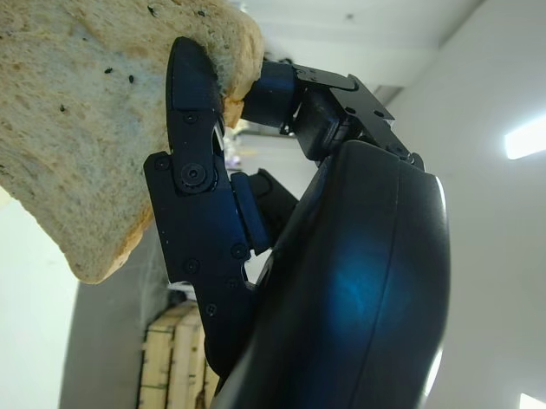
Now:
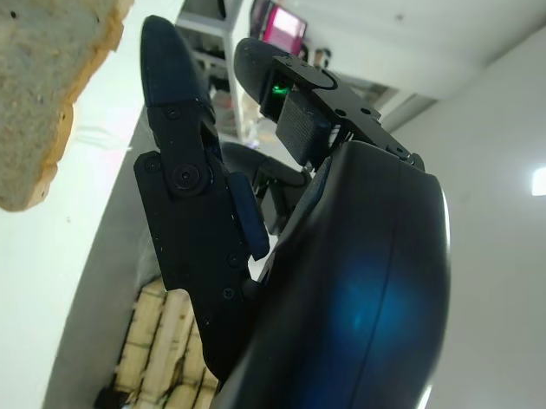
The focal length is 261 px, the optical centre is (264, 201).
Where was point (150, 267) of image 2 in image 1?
[154, 303]
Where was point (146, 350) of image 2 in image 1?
[162, 391]
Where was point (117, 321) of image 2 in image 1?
[128, 366]
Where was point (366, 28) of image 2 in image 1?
[320, 33]
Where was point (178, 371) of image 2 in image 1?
[199, 407]
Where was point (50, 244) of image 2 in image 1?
[31, 291]
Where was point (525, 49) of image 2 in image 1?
[473, 25]
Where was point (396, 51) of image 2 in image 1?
[353, 49]
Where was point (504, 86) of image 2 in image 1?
[460, 62]
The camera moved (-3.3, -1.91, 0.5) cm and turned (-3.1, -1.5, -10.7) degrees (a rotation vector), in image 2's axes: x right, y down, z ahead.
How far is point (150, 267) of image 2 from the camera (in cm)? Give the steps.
Match in image 1: (154, 303)
Lens distortion: small
Corrected for the turn = (154, 303) rotated by (3.1, 1.5, 10.7) degrees = (149, 265)
Shift in y = 265 − 267 = -2 px, too small to triangulate
Estimated depth ≈ 287.7 cm
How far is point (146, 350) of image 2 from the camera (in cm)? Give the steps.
Match in image 1: (162, 391)
Lens distortion: small
Corrected for the turn = (162, 391) rotated by (3.1, 1.5, 10.7) degrees = (143, 348)
Shift in x = 143 − 146 = -3 px, too small to triangulate
Estimated depth ≈ 277.4 cm
